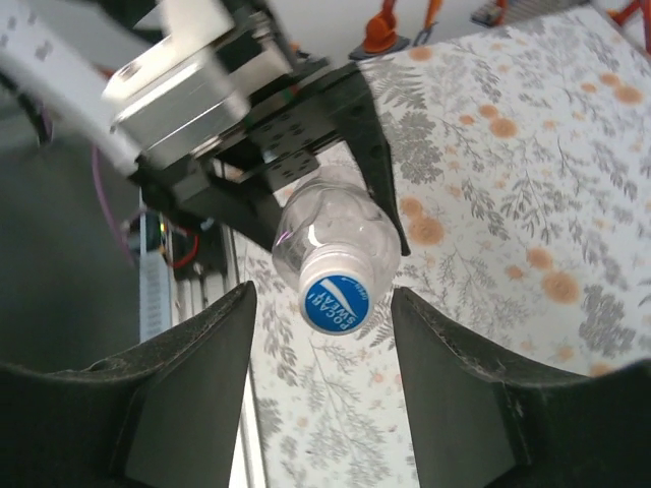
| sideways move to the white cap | 5 mm to the right |
